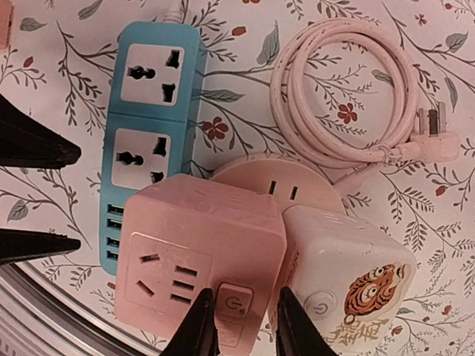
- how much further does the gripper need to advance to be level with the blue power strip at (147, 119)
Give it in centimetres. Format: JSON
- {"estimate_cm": 8.5}
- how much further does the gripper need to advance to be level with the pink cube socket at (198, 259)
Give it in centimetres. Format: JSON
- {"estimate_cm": 0.8}
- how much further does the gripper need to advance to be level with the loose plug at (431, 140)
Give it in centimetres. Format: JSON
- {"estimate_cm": 8.0}
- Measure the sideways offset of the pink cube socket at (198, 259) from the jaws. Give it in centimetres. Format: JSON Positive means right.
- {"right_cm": -1.6}
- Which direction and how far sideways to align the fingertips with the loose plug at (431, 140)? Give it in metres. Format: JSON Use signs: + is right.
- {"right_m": 0.118}
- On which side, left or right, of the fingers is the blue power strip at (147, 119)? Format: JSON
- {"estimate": "left"}
